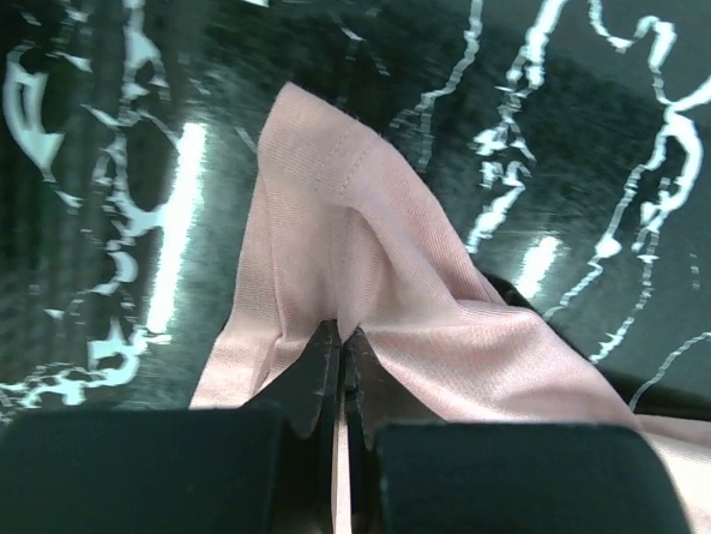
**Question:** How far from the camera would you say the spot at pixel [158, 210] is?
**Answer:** 13.3 cm

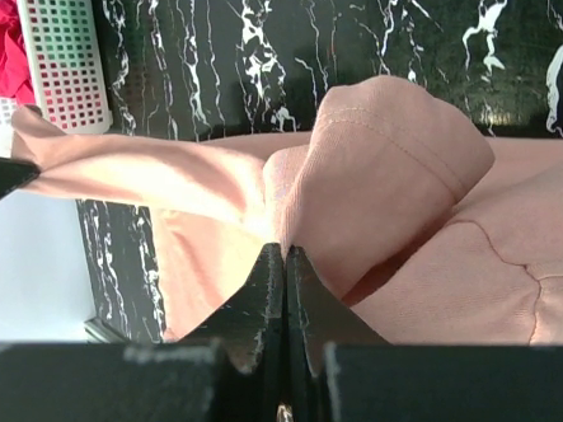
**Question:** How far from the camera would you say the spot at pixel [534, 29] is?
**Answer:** 27.5 cm

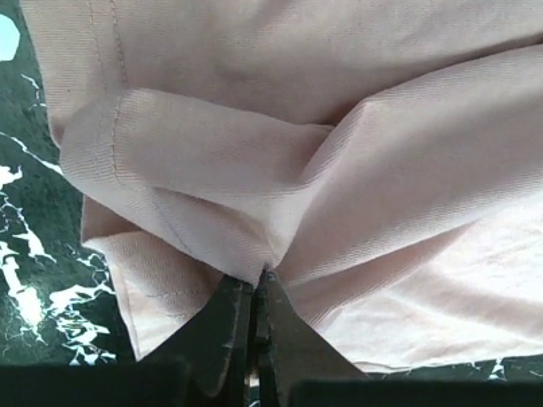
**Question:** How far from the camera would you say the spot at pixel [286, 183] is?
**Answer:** 14.5 cm

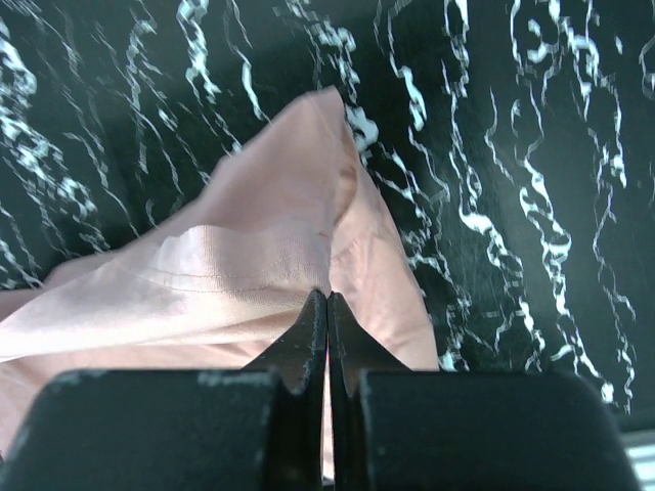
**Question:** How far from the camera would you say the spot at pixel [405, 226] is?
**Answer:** 38.8 cm

